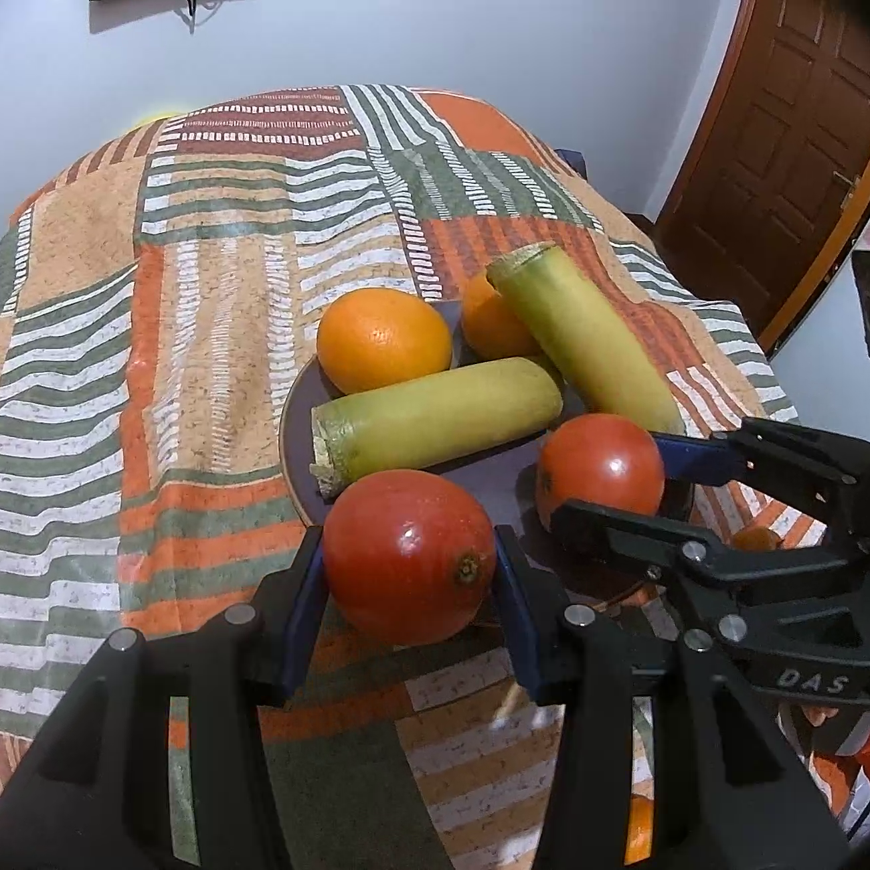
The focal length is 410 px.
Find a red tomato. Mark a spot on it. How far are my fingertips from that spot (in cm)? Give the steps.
Where the fingertips would meet: at (411, 539), depth ≈ 13.1 cm
Red tomato: at (409, 554), depth ≈ 9.0 cm
Forward = object depth − fingertip depth = 9.0 − 13.1 = -4.1 cm
Right of the fingertips ≈ -0.1 cm
Down from the fingertips ≈ -0.7 cm
Distance = √(forward² + right² + down²) = √((-4.1)² + (-0.1)² + (-0.7)²) = 4.2 cm
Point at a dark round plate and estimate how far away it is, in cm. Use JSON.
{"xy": [498, 475], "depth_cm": 17.8}
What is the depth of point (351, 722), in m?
0.12
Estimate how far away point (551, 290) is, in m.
0.15
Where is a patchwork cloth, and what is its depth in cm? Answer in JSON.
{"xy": [89, 481], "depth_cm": 16.2}
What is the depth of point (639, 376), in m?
0.15
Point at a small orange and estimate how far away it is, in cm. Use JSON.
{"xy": [379, 336], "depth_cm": 16.7}
